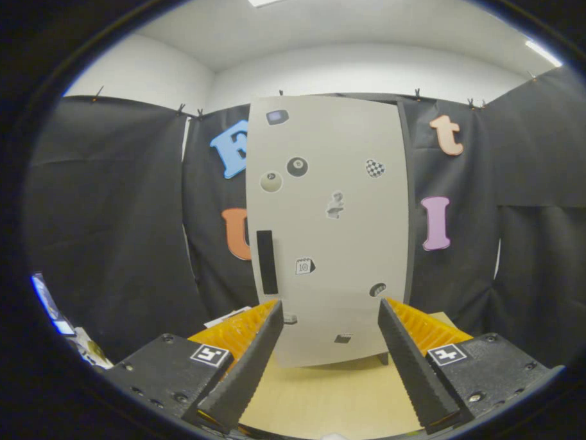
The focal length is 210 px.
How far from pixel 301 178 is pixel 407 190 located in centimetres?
20.1

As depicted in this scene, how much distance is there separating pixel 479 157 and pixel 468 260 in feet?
1.962

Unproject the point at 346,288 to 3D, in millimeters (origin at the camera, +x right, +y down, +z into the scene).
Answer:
(92, 140, 342)

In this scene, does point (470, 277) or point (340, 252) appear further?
point (470, 277)

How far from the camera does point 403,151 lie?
1.103 ft

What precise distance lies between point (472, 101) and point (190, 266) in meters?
1.909

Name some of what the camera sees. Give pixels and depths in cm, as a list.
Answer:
- shut shoe cabinet door (327, 231): 33.8 cm

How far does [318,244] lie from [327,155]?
17.2 centimetres

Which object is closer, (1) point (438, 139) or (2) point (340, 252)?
(2) point (340, 252)

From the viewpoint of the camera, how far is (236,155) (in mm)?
987

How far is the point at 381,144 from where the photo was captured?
334 millimetres

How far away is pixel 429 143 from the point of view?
74.1cm

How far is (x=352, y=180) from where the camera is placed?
335mm

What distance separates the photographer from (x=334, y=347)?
13.64 inches

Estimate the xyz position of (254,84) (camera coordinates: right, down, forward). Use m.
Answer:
(-0.310, -1.037, 1.083)

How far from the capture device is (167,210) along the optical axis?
93.0 centimetres

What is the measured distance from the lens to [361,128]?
33.0cm

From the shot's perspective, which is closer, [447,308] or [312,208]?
[312,208]
